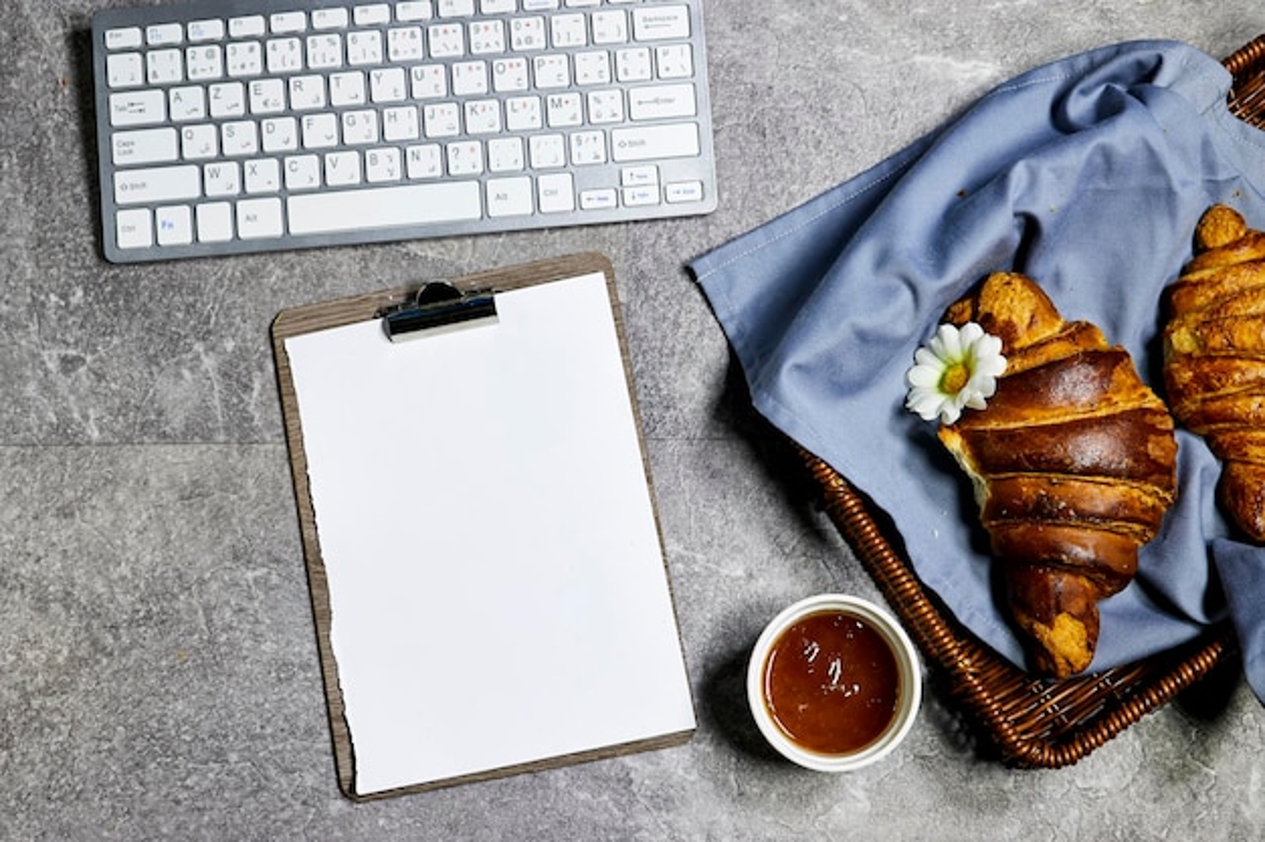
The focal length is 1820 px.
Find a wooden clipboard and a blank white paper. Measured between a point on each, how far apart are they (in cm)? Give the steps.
Wooden clipboard: pixel (322, 574), depth ≈ 84.3 cm
Blank white paper: pixel (488, 540), depth ≈ 83.8 cm
Offset in the image plane ≈ 7.9 cm
Depth offset = 84.3 - 83.8 = 0.5 cm
Straight-line distance = sqrt(offset in the image plane^2 + depth offset^2) = sqrt(7.9^2 + 0.5^2) = 7.9 cm
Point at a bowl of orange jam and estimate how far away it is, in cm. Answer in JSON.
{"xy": [835, 683], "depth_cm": 79.9}
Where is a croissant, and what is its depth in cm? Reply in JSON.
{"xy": [1061, 467], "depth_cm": 76.4}
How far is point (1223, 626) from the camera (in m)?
0.814
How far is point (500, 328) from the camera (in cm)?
84.1
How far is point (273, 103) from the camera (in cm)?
83.6
